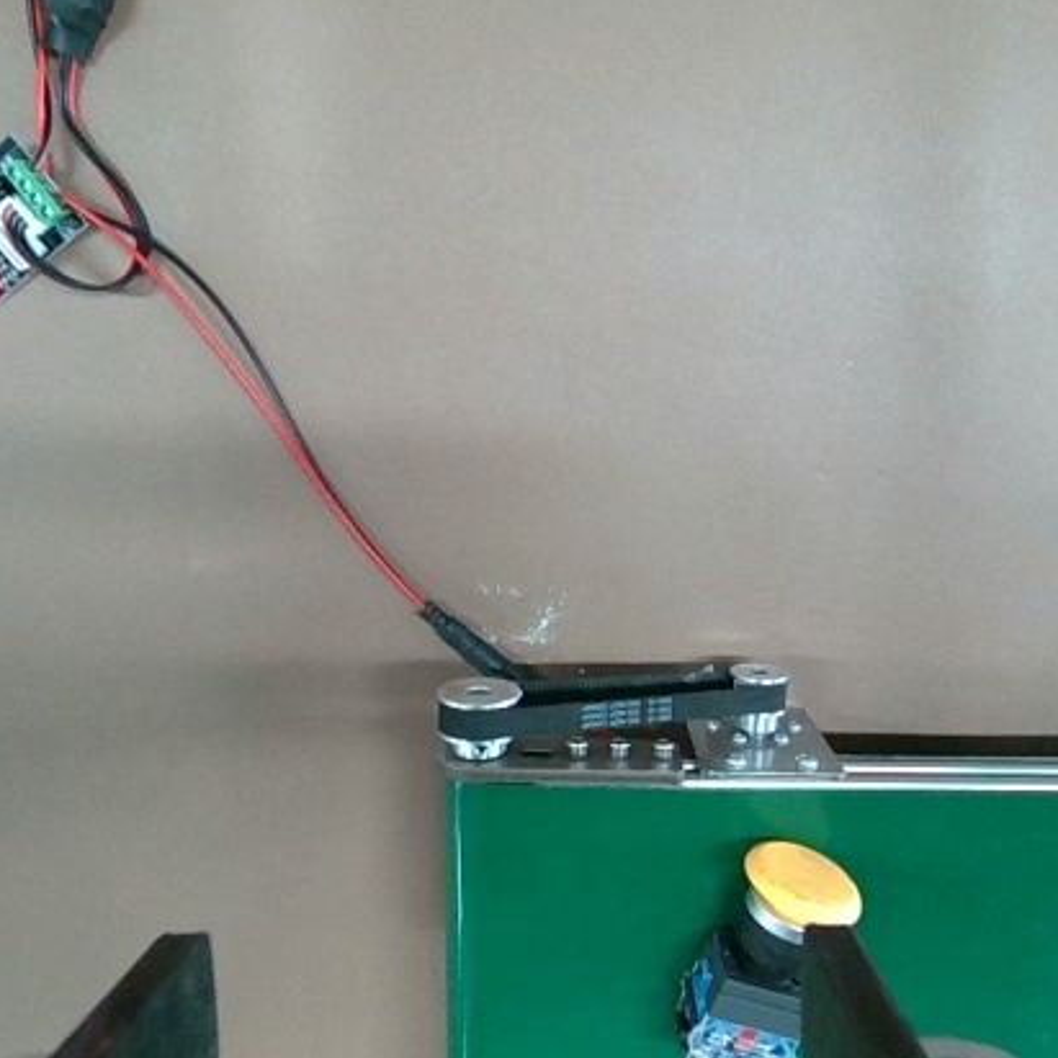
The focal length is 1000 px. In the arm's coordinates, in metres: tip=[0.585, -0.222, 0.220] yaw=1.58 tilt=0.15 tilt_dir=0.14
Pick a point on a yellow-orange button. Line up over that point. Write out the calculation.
Yellow-orange button: pixel (807, 891)
Going straight down, the gripper lands at: (538, 596)
Offset right in the picture ≈ 0.086 m
Offset up in the picture ≈ -0.077 m
Picture right, in the arm's axes = (cos(yaw), sin(yaw)) = (cos(1.58), sin(1.58)) = (-0.009, 1.000)
Picture up, in the arm's axes = (-sin(yaw), cos(yaw)) = (-1.000, -0.009)
Move = offset right × picture right + offset up × picture up = 0.086 × (-0.009, 1.000) + (-0.077) × (-1.000, -0.009) = (0.076, 0.087) m
Target = tip + move = (0.585, -0.222) + (0.076, 0.087) = (0.661, -0.135) m
Distance to move = √(0.076² + 0.087²) = 0.116 m
Lined up before moving (within 0.02 m)? 0.116 ≥ 0.02, so no
